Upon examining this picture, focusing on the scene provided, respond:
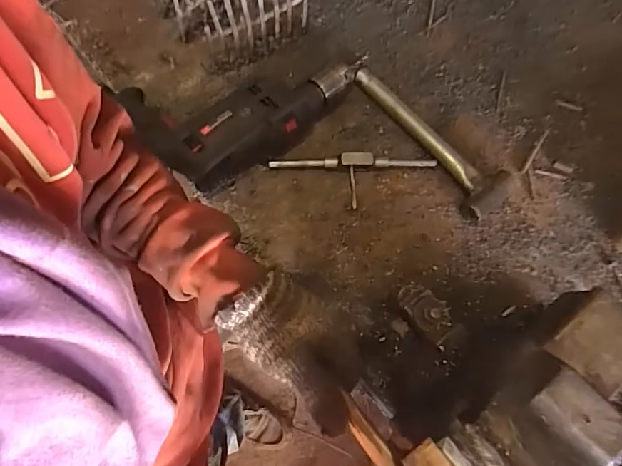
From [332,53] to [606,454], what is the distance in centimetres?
52.5

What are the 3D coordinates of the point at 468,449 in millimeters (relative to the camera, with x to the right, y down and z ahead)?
(99, 135, 265)

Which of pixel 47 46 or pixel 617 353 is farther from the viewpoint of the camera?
pixel 617 353

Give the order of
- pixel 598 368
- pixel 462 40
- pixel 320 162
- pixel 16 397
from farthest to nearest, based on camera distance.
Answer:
pixel 462 40 > pixel 320 162 > pixel 598 368 > pixel 16 397

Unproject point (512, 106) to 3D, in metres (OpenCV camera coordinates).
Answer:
(0.265, -0.167, 0.560)

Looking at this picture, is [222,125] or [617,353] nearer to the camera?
[617,353]

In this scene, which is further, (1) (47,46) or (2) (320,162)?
(2) (320,162)

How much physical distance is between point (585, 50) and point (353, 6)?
1.059 ft

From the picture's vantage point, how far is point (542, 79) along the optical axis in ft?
1.864

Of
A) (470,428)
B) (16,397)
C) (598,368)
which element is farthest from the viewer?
(598,368)

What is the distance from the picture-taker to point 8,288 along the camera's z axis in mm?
155

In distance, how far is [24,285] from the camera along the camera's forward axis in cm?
16.0

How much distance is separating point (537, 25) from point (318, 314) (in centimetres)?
52.1

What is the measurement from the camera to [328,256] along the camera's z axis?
50.8 cm

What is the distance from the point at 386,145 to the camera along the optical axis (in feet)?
1.811

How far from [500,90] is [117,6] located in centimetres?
52.8

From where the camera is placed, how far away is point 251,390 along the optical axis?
1241mm

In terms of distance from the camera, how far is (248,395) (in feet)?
4.026

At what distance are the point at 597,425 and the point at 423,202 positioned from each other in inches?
11.68

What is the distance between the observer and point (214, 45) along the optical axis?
0.566 m

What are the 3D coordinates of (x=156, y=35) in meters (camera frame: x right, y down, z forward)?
(-0.209, -0.266, 0.560)

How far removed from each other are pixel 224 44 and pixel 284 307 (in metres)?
0.395

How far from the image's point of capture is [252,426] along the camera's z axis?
1154 millimetres
